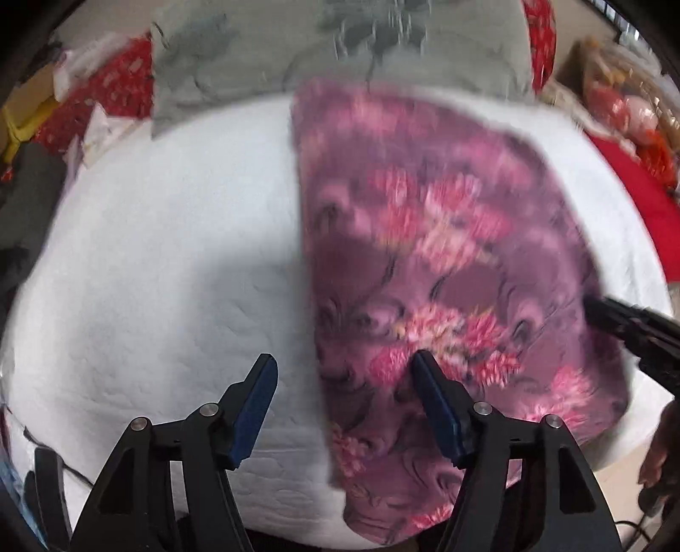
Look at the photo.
Input: What is the true 3D distance from the point at (294, 88) to the point at (360, 76)?
(A) 9.7 in
(B) 6.5 in
(C) 2.9 in
(D) 4.4 in
Output: (C) 2.9 in
Input: How far are the point at (366, 224) and the point at (360, 72) from each other?
(A) 18.2 in
(B) 8.6 in
Output: (B) 8.6 in
Input: How far away from the viewer does the point at (216, 134) sit?
(A) 9.7 in
(B) 14.9 in
(C) 6.3 in
(D) 4.1 in
Output: (A) 9.7 in
Input: What's the camera depth reading for the point at (397, 441)?
(A) 3.9 in
(B) 6.5 in
Output: (A) 3.9 in
Input: Give the depth of the point at (366, 224) relative to the camera.
(A) 5.6 in
(B) 11.3 in
(C) 1.4 in
(D) 2.8 in
Output: (A) 5.6 in
Input: what depth is the point at (294, 88) at
(A) 9.1 in
(B) 5.1 in
Output: (A) 9.1 in
